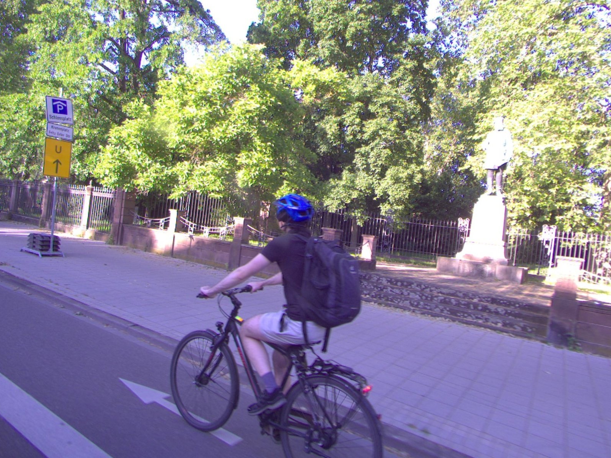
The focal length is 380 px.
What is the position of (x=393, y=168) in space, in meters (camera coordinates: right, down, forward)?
(5.48, -3.55, 23.02)

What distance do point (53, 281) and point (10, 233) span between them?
33.6 ft

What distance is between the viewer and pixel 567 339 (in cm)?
606

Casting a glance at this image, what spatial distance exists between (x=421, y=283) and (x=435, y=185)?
50.3 m

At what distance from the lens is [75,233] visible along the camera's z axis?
16102 mm

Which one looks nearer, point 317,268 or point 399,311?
point 317,268

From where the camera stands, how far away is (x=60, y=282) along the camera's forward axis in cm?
717

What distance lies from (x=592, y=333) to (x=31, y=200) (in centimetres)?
2241

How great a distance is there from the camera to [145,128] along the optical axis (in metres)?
11.5

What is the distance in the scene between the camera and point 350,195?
23.8 metres

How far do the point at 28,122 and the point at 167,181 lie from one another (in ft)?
30.5

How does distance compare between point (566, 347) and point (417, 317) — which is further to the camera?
point (417, 317)

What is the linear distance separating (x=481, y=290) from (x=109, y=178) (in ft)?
36.9

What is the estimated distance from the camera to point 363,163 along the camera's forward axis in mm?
23530

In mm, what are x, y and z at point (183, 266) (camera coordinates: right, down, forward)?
(-3362, 1016, 10641)

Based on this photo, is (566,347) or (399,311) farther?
(399,311)

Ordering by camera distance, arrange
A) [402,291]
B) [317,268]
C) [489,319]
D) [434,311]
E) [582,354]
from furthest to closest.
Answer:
1. [402,291]
2. [434,311]
3. [489,319]
4. [582,354]
5. [317,268]

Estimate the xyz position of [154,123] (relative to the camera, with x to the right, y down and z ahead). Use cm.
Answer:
(-450, -303, 1167)

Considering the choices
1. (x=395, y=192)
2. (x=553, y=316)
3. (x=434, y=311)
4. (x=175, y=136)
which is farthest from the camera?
(x=395, y=192)

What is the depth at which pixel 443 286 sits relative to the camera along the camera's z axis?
353 inches

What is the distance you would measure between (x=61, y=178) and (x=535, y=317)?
11.3m

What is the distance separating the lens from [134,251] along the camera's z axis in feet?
42.9

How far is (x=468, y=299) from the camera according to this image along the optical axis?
807 centimetres
